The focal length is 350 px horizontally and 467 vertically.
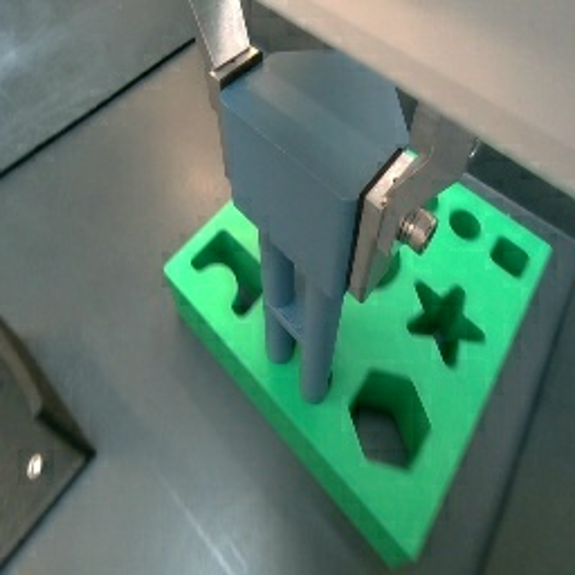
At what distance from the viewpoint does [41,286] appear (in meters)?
0.338

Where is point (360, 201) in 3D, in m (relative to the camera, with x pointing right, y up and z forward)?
(0.026, 0.021, 0.113)

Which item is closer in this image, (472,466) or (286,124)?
(286,124)

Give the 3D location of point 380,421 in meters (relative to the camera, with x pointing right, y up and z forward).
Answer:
(0.080, -0.081, 0.281)

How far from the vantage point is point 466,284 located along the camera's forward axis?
27.9 cm

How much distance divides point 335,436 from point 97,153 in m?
0.376

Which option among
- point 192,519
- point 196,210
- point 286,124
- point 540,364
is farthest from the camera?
point 196,210

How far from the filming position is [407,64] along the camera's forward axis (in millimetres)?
71

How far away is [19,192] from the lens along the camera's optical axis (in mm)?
393

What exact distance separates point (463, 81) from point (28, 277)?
0.397 meters

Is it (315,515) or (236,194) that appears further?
(315,515)

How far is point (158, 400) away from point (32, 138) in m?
0.313

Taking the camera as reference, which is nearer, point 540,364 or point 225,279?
point 225,279

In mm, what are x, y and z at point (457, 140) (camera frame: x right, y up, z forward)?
(45, 28, 89)

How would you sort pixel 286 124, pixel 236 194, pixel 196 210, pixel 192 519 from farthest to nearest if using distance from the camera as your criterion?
1. pixel 196 210
2. pixel 192 519
3. pixel 236 194
4. pixel 286 124

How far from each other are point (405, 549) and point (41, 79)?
1.714 feet

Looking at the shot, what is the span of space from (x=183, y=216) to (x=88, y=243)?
9.8 centimetres

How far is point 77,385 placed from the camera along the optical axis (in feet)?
0.966

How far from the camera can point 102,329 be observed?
1.044 ft

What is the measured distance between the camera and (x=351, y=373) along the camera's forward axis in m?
0.245

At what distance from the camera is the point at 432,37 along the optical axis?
67mm

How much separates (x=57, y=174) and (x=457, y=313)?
17.22 inches

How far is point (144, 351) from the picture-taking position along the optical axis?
30.9cm
